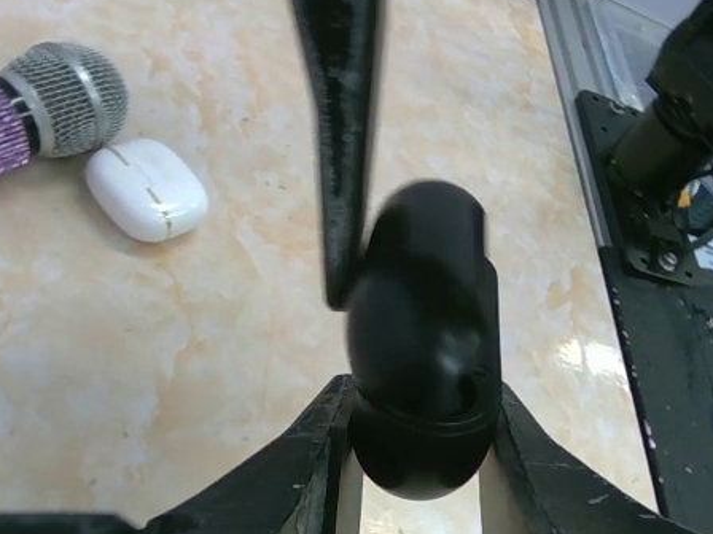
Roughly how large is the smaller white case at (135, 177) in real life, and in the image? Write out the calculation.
Physical size ≈ 5.3 cm
Edges: (106, 148), (189, 231)
Apparent size = √((189 - 106)² + (231 - 148)²) = 117 px
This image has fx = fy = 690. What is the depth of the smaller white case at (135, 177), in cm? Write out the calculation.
Distance = focal length × physical size / apparent size = 690 × 5.3 / 117 = 31.3 cm
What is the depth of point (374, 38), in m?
0.100
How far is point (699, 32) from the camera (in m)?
0.429
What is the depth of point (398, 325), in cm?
11.0
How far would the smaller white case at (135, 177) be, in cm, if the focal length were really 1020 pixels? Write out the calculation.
Distance = focal length × physical size / apparent size = 1020 × 5.3 / 117 = 46.2 cm
